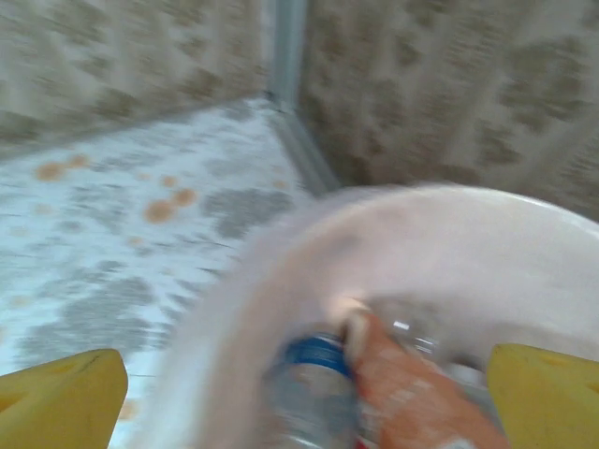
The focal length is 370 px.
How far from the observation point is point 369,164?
1.709 feet

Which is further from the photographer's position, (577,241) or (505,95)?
(505,95)

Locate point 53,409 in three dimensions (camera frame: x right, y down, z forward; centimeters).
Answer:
(-4.7, 3.5, 6.8)

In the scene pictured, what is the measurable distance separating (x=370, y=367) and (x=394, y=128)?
0.998 ft

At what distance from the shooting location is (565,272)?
218mm

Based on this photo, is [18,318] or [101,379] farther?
[18,318]

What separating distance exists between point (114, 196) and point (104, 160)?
2.87 inches

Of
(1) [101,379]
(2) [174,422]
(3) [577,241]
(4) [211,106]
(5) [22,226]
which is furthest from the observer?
(4) [211,106]

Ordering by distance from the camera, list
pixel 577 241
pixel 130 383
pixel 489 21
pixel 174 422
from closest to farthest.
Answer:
pixel 174 422 → pixel 577 241 → pixel 489 21 → pixel 130 383

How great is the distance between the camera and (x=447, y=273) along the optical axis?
0.265 meters

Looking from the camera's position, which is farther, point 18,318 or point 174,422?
point 18,318

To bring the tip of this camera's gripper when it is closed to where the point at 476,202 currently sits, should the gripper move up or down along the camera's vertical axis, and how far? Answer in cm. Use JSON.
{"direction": "up", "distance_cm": 4.8}

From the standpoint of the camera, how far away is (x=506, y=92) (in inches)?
11.21

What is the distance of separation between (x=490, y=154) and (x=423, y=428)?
24.3cm

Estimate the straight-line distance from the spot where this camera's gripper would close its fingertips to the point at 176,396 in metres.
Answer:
0.069

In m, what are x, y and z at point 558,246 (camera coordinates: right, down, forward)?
(0.149, 0.013, 0.210)

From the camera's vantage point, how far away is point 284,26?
575mm

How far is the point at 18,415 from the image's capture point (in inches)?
2.40

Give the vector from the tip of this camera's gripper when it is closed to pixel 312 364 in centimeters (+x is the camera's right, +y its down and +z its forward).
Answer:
(0.5, 5.7, 14.8)

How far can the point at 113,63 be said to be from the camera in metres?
0.528

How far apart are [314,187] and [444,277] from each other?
1.058 ft

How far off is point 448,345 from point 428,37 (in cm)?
27.7

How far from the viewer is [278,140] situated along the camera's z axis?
0.605 meters

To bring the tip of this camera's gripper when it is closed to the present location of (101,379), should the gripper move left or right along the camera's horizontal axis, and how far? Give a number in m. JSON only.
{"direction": "left", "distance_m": 0.048}

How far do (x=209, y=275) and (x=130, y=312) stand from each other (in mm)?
102

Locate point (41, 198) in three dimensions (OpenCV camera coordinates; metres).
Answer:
(-0.367, -0.036, 0.509)

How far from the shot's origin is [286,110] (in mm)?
667
